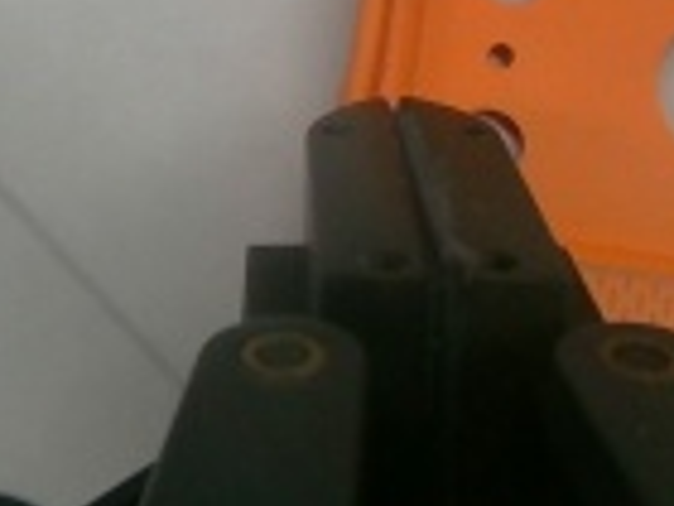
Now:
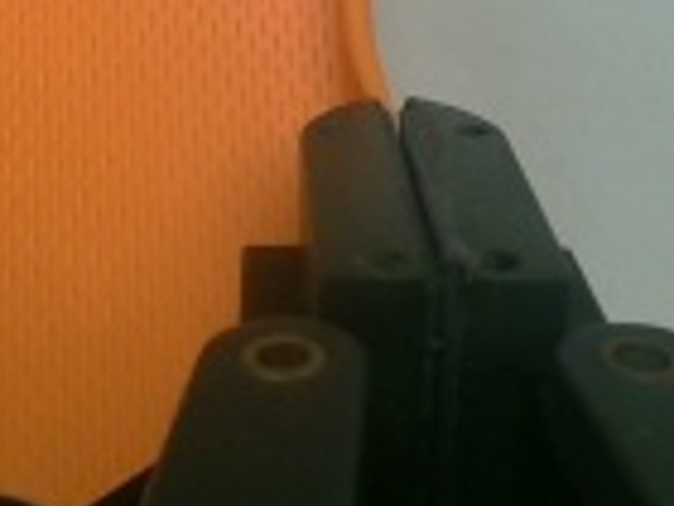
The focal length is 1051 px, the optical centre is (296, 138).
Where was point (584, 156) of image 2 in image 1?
out of view
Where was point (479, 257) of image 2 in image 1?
on the gripper
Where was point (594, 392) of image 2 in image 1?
on the gripper
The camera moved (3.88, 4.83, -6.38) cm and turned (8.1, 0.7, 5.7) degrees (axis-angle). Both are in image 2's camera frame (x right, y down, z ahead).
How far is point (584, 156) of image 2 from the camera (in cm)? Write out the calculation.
Same point in image 1: out of view, so can't triangulate
Estimated depth ~ 16.2 cm
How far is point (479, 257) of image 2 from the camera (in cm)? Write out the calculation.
Same point in image 1: it moves with the camera, so can't triangulate
Estimated depth ~ 8.0 cm
